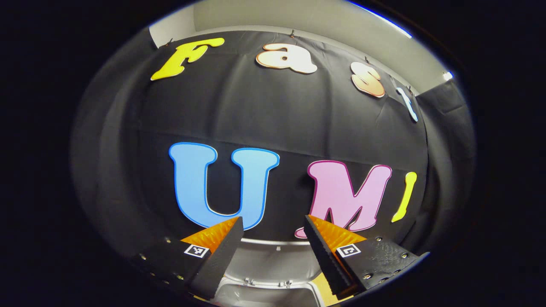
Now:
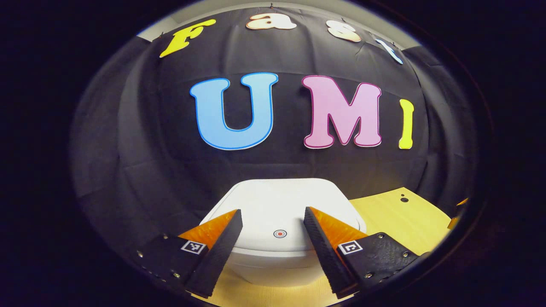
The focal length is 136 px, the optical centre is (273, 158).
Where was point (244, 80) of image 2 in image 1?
[235, 157]
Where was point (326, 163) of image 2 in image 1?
hidden
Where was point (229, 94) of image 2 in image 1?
[215, 171]
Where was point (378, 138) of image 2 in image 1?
[373, 221]
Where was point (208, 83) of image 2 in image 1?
[191, 147]
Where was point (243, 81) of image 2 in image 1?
[234, 157]
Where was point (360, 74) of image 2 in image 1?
[375, 150]
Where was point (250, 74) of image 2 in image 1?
[245, 148]
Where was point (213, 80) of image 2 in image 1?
[197, 145]
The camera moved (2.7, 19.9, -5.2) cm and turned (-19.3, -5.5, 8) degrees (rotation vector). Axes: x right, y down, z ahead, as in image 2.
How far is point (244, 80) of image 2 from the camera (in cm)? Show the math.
In image 1: (235, 157)
Lens distortion: too large to triangulate
Estimated depth ≈ 40.8 cm
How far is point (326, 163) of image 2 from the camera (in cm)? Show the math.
In image 1: hidden, so can't triangulate
Estimated depth ≈ 51.7 cm
